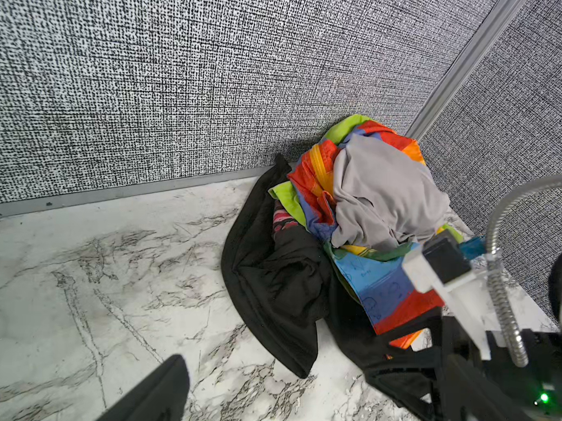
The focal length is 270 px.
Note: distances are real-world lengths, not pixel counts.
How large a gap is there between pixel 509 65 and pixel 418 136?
0.842ft

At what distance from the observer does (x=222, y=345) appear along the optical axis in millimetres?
332

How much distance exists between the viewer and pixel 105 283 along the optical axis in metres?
0.339

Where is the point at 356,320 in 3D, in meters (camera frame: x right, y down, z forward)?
(0.105, 0.141, 0.360)

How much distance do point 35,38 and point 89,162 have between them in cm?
14.4

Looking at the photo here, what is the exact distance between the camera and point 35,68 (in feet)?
1.045

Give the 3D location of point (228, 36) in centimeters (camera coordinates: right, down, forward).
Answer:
(-6.7, -21.6, 37.7)

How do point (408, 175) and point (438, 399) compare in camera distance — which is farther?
point (408, 175)

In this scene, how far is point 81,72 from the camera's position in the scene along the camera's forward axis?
0.337 m

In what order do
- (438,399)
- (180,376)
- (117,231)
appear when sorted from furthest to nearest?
1. (117,231)
2. (180,376)
3. (438,399)

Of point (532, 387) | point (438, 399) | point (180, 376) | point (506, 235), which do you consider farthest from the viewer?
point (506, 235)

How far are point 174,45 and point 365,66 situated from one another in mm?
349

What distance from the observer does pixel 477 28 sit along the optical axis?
58.3 centimetres

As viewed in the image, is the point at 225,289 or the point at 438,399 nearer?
the point at 438,399

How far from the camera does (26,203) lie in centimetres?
38.6

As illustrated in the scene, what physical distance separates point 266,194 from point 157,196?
0.534 feet

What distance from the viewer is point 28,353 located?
0.286 m

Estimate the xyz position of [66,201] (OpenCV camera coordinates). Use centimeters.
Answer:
(-28.1, -1.1, 40.3)

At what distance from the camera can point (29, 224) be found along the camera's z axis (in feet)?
1.175

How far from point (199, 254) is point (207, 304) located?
0.230 feet

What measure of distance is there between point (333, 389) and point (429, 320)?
0.507ft

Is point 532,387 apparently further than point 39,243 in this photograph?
No

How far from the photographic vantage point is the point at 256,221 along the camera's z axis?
1.386 ft
